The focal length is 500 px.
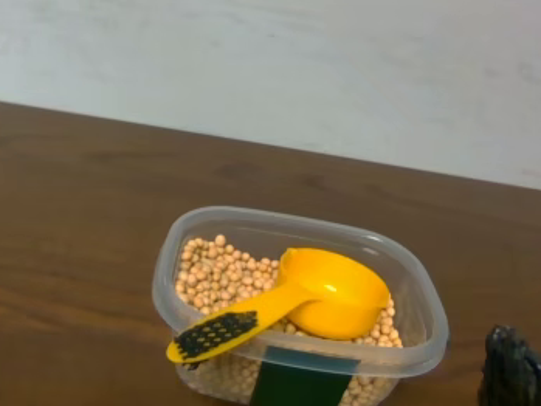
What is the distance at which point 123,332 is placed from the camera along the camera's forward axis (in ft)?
1.03

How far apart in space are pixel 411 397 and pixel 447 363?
0.05m

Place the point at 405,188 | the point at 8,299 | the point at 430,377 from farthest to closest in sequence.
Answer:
1. the point at 405,188
2. the point at 430,377
3. the point at 8,299

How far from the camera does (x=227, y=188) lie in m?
0.51

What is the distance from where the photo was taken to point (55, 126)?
1.812 feet

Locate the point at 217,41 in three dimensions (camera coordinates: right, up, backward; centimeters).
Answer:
(-6.1, 18.2, -56.7)

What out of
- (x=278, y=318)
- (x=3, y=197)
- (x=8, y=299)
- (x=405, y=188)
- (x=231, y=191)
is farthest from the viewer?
(x=405, y=188)

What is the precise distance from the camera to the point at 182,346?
211 mm

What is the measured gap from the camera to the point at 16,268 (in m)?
0.34

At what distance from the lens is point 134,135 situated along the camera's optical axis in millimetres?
571

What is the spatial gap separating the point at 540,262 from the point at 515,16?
0.27m

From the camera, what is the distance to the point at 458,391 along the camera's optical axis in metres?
0.33

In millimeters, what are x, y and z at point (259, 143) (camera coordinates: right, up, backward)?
(-15, 74, -627)

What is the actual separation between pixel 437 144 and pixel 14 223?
1.643 ft

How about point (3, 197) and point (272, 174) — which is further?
point (272, 174)

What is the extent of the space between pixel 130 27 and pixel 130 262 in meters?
0.30

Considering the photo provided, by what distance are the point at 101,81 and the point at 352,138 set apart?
312 mm

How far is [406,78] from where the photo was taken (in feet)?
2.00

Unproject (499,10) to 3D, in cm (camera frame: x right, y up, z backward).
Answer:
(24.9, 21.2, -58.2)

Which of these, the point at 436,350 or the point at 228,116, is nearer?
the point at 436,350

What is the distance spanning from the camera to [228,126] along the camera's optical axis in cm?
61.9

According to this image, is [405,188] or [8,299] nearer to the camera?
[8,299]

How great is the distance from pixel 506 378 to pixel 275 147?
54.5cm
